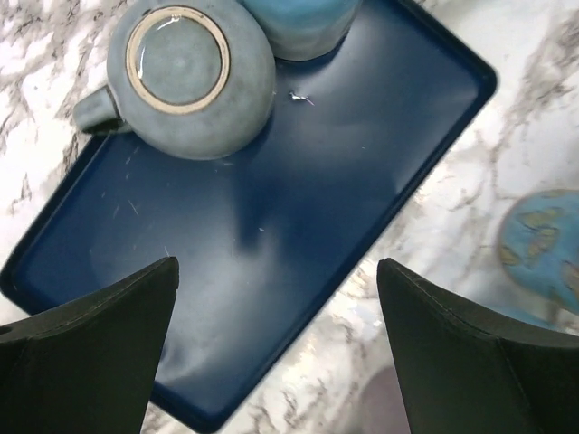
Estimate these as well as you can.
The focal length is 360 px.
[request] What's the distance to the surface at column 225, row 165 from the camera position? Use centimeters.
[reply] Approximately 27.5 centimeters
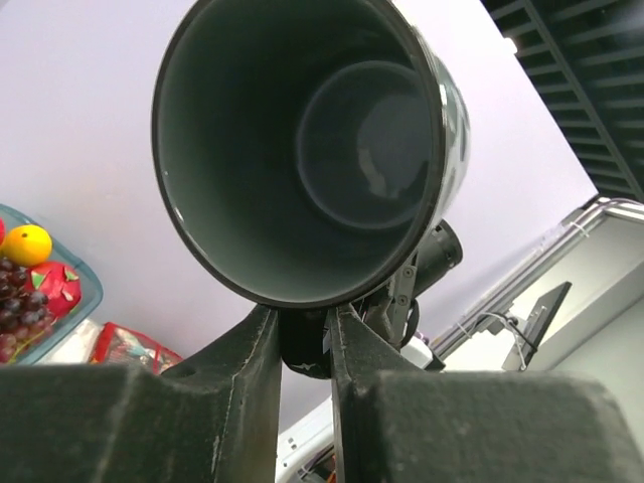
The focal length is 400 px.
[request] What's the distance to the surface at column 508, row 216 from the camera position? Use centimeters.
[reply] Approximately 83.9 centimeters
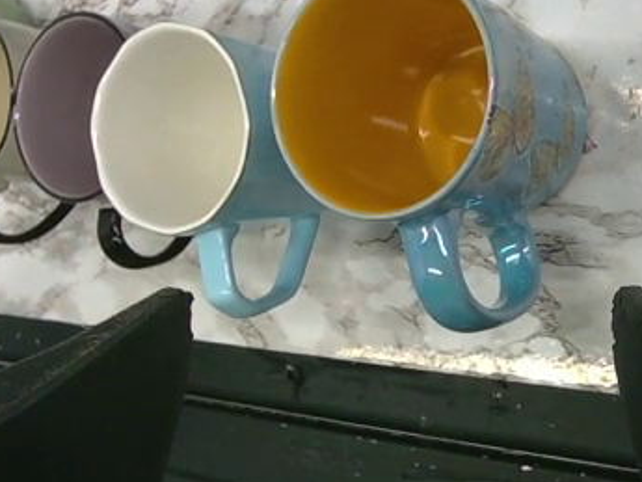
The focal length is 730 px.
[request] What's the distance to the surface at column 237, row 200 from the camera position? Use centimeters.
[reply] Approximately 28.0 centimeters
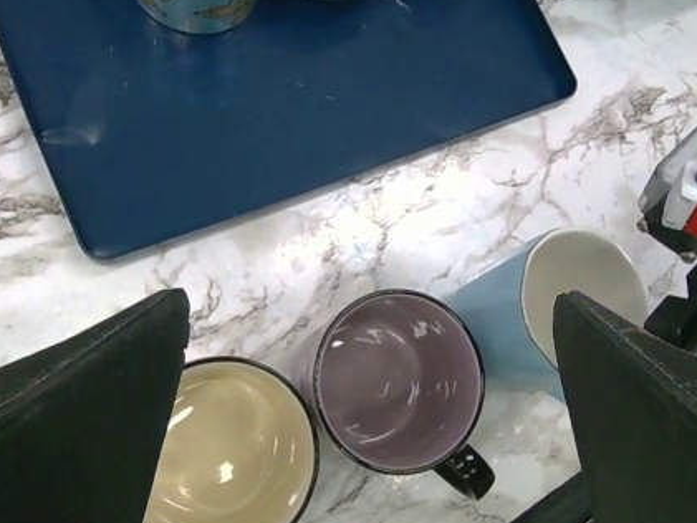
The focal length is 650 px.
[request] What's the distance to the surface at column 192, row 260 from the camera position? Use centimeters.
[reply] Approximately 39.5 centimeters
